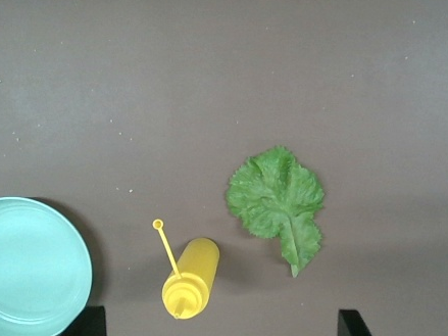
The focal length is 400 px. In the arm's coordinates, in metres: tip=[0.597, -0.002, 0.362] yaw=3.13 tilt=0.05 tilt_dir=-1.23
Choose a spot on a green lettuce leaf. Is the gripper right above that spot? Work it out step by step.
Green lettuce leaf: pixel (276, 202)
Spot straight below the gripper: (246, 202)
Error right in the picture ≈ 0.039 m
Error up in the picture ≈ -0.002 m
Picture right, in the arm's axes = (cos(yaw), sin(yaw)) = (cos(3.13), sin(3.13)) = (-1.000, 0.012)
Picture up, in the arm's axes = (-sin(yaw), cos(yaw)) = (-0.012, -1.000)
Move = error right * picture right + error up * picture up = 0.039 * (-1.000, 0.012) + (-0.002) * (-0.012, -1.000) = (-0.039, 0.002) m
New position = tip + move = (0.597, -0.002) + (-0.039, 0.002) = (0.558, 0.000) m
Length of the move = sqrt((-0.039)^2 + 0.002^2) = 0.039 m
Lined up (within 0.02 m)? 0.039 >= 0.02, so no
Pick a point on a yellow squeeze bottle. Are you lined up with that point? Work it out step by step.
Yellow squeeze bottle: pixel (191, 279)
Spot straight below the gripper: (246, 202)
Error right in the picture ≈ -0.053 m
Error up in the picture ≈ -0.060 m
Picture right, in the arm's axes = (cos(yaw), sin(yaw)) = (cos(3.13), sin(3.13)) = (-1.000, 0.012)
Picture up, in the arm's axes = (-sin(yaw), cos(yaw)) = (-0.012, -1.000)
Move = error right * picture right + error up * picture up = -0.053 * (-1.000, 0.012) + (-0.060) * (-0.012, -1.000) = (0.054, 0.059) m
New position = tip + move = (0.597, -0.002) + (0.054, 0.059) = (0.651, 0.057) m
Length of the move = sqrt(0.054^2 + 0.059^2) = 0.080 m
Lined up (within 0.02 m)? 0.080 >= 0.02, so no
